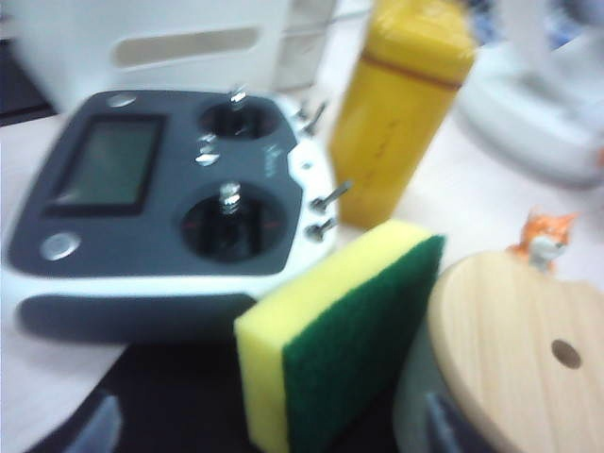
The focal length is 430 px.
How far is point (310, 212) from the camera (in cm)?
20.9
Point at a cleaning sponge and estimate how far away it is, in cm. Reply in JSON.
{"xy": [322, 344], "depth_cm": 15.5}
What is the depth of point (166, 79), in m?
0.322
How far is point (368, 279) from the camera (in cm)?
16.5
